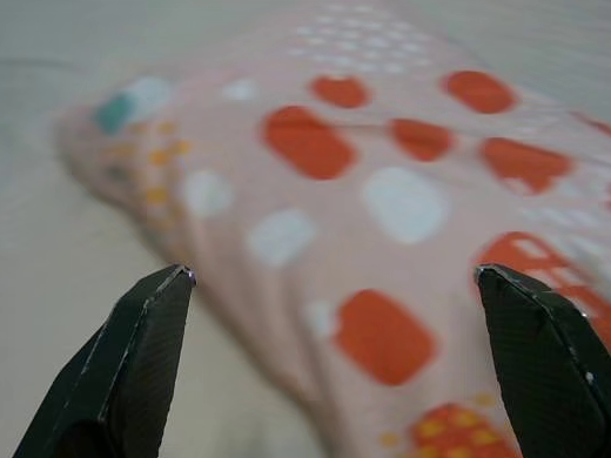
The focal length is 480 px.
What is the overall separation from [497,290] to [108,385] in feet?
0.257

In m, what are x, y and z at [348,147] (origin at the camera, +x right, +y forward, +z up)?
(0.030, 0.337, 0.057)

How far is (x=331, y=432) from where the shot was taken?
0.997 feet

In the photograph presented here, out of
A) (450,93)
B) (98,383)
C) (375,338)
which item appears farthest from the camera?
(450,93)

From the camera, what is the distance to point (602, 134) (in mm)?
370

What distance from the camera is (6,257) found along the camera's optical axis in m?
0.432

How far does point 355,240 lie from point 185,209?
12.6 cm

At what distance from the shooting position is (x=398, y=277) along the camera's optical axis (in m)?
0.293

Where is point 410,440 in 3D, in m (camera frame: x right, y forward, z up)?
(0.060, 0.273, -0.121)

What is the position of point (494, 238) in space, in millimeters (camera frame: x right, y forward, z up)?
(117, 300, -6)

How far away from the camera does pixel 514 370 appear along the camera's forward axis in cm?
9.4

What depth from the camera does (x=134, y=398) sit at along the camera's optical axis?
2.94 inches

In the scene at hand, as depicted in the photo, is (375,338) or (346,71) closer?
(375,338)

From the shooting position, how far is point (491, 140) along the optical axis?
0.341 meters

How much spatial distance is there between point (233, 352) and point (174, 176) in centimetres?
14.0

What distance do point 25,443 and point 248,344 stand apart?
0.310 meters

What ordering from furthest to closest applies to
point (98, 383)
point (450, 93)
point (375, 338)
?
point (450, 93)
point (375, 338)
point (98, 383)

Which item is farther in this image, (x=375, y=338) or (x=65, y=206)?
(x=65, y=206)

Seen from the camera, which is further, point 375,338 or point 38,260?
point 38,260

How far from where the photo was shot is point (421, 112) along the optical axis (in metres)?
0.359

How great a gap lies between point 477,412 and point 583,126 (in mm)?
246

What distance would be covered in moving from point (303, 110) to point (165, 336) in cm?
28.6

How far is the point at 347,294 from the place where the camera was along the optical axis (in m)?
0.296
